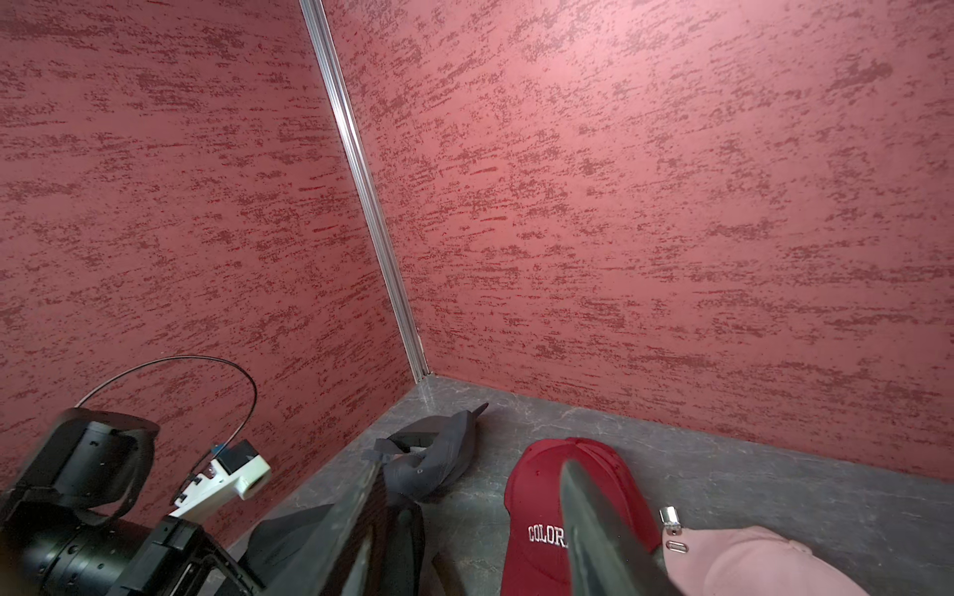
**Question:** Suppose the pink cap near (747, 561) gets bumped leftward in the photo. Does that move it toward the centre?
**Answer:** yes

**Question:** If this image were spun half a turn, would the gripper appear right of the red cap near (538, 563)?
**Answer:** yes

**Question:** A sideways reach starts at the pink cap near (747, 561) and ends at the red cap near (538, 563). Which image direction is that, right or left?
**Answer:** left

